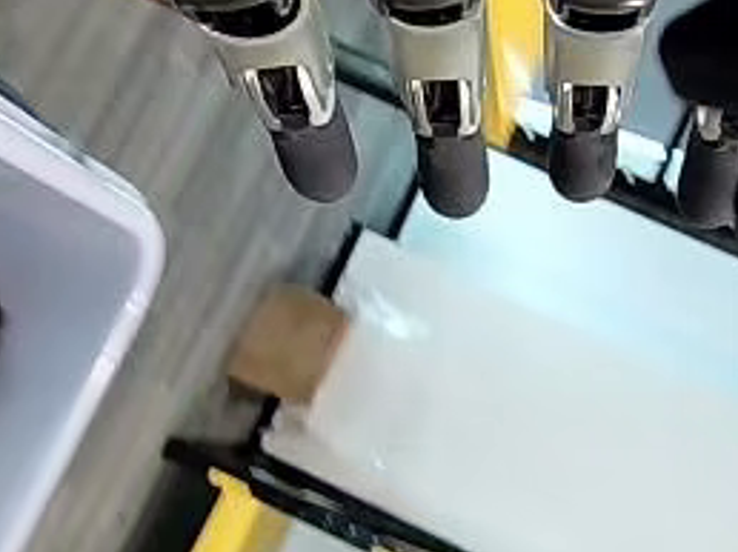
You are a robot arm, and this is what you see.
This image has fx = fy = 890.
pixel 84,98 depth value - 102 cm
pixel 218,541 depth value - 131 cm
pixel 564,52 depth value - 15 cm
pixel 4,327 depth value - 53 cm
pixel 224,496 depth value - 133 cm
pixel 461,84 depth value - 16 cm
